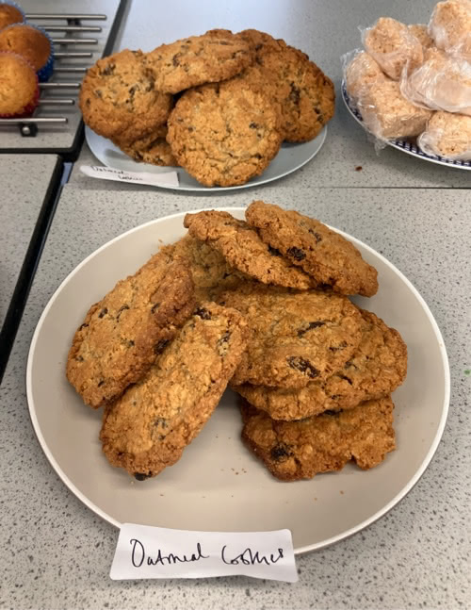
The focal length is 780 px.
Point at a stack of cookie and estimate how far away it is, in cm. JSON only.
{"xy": [245, 345], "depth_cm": 45.6}
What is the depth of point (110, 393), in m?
0.479
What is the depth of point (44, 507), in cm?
49.4
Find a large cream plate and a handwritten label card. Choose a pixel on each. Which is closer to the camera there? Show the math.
Large cream plate: at (219, 448), depth ≈ 50.4 cm
Handwritten label card: at (202, 553), depth ≈ 44.8 cm
Depths: 44.8 < 50.4
Closer to the camera: handwritten label card
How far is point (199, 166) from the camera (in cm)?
66.3
